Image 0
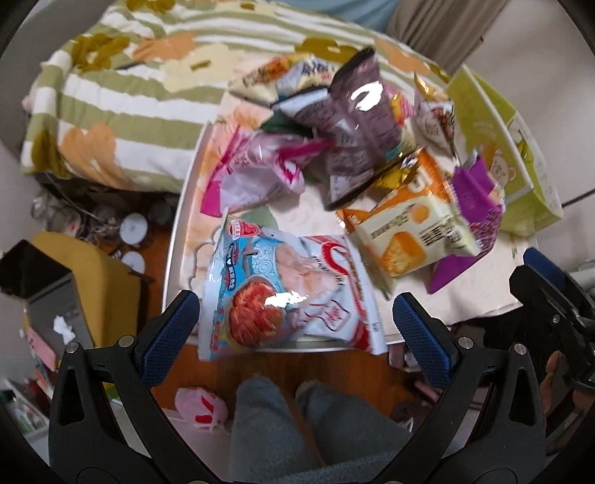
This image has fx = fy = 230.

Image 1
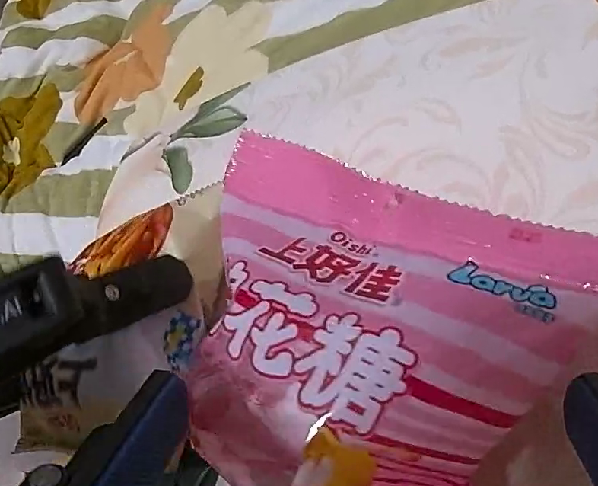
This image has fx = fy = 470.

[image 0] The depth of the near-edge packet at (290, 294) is 13.0 cm.
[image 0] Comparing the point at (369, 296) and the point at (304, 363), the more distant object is the point at (304, 363).
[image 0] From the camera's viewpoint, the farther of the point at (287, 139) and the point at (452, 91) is the point at (452, 91).
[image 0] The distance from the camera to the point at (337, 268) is 15.6 cm.
